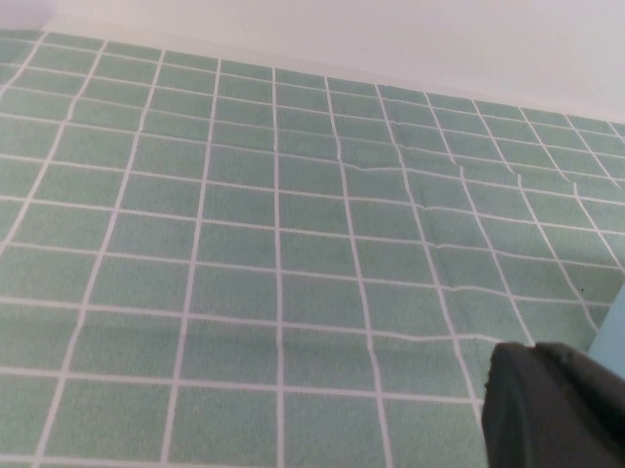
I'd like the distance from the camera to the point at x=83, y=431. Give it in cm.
27.2
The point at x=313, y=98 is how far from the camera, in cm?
59.2
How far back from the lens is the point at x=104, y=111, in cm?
48.8
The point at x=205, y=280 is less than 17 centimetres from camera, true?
no
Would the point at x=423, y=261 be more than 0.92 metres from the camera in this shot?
no
